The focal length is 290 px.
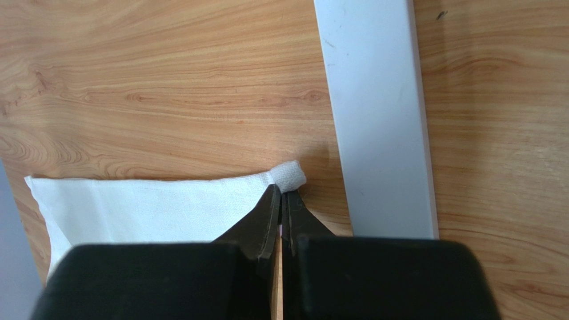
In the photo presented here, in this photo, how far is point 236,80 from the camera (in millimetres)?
155

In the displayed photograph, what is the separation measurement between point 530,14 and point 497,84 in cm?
2.0

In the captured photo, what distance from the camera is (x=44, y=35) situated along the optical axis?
280mm

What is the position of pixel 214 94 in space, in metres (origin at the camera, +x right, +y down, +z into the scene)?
(-0.039, -0.038, 0.167)

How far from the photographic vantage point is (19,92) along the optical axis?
0.36m

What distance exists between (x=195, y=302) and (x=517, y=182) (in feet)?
0.37

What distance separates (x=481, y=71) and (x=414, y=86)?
2.7 cm

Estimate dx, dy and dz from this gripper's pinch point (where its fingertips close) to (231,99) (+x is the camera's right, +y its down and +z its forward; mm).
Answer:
(-27, -50, 10)

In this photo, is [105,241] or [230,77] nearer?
[230,77]

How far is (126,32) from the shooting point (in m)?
0.20

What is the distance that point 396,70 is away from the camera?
9.0cm

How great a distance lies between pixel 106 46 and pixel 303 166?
18.9 centimetres

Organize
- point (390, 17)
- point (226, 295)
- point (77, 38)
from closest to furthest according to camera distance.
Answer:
point (226, 295)
point (390, 17)
point (77, 38)

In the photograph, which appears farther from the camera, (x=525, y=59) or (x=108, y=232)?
(x=108, y=232)

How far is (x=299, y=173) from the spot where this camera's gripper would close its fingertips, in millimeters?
16

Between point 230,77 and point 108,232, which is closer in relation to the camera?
point 230,77

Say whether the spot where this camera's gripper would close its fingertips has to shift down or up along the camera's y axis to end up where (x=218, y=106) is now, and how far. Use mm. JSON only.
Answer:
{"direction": "up", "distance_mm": 48}

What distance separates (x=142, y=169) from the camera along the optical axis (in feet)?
0.77

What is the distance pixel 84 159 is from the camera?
0.30 m

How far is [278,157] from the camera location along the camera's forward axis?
0.15 m

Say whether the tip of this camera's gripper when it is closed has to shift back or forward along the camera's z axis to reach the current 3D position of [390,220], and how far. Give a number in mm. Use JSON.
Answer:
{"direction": "back", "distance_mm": 46}

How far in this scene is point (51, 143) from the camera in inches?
13.51

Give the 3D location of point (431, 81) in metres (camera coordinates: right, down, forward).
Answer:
(0.055, -0.028, 0.103)

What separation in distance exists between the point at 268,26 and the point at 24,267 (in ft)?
2.49

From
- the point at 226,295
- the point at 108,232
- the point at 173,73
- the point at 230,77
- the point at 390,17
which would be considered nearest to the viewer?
the point at 226,295

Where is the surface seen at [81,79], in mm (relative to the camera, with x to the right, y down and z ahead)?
(-182, -73, 259)

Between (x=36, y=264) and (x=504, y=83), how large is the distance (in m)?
0.75
